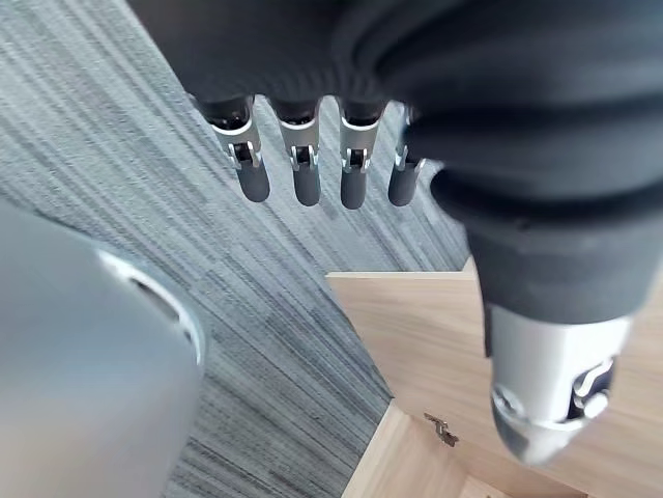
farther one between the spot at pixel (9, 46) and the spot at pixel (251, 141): spot at pixel (9, 46)
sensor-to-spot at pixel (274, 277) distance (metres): 0.665
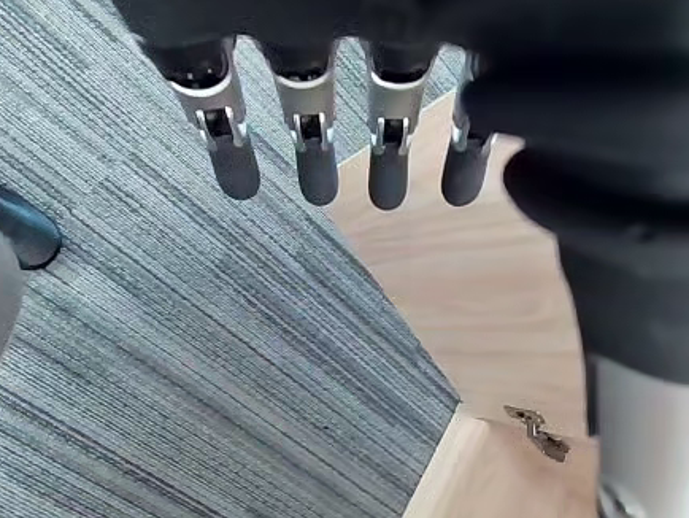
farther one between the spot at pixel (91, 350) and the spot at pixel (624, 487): spot at pixel (91, 350)
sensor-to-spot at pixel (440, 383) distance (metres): 0.756
